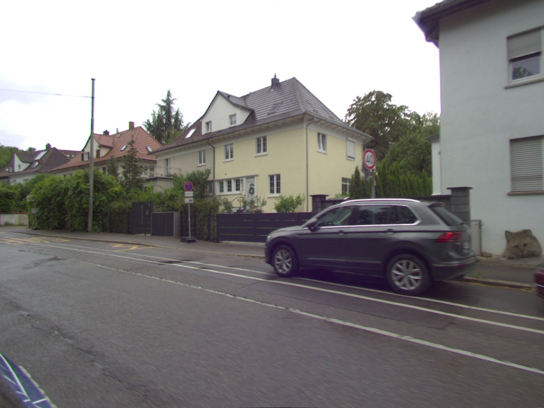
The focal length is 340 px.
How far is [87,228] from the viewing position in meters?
22.2

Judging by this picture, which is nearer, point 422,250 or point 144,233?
point 422,250

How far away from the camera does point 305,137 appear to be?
22.3m

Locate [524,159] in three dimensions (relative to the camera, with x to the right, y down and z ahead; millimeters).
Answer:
(7057, -1209, 9301)

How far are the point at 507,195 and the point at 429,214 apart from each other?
5.47m

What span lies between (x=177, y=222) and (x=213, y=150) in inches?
496

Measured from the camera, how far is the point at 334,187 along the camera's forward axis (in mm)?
24672

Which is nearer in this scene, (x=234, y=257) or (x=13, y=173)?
(x=234, y=257)

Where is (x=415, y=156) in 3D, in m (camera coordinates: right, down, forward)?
(10.32, -3.28, 24.06)

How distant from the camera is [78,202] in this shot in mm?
21295

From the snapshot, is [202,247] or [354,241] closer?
[354,241]

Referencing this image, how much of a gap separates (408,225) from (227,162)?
2246 centimetres

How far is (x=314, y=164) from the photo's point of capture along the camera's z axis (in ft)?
75.3

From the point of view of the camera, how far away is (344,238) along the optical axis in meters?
6.45

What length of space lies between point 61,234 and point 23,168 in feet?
148

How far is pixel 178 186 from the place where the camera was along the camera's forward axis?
85.1 feet

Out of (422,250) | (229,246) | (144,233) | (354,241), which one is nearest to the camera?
(422,250)

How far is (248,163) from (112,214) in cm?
990

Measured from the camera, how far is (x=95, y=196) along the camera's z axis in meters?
22.3

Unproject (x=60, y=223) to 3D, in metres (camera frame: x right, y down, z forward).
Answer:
(-15.05, 1.38, 24.61)

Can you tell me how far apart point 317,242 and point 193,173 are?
837 inches

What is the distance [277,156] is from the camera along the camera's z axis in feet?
77.4

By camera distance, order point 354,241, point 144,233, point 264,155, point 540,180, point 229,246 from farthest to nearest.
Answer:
1. point 264,155
2. point 144,233
3. point 229,246
4. point 540,180
5. point 354,241
